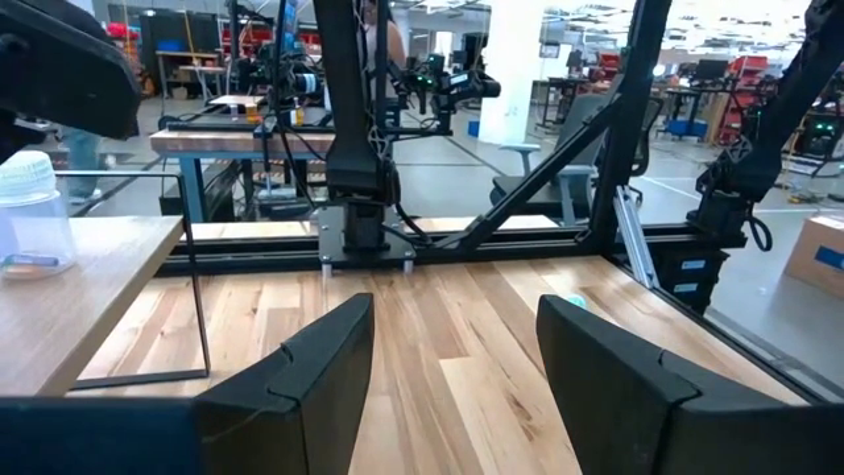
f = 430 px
sideways offset of the white cap at pixel column 28, row 176 from fingertips - Left by 22 centimetres
Fingers up or down in cam image for the white cap at pixel column 28, row 176 - Up
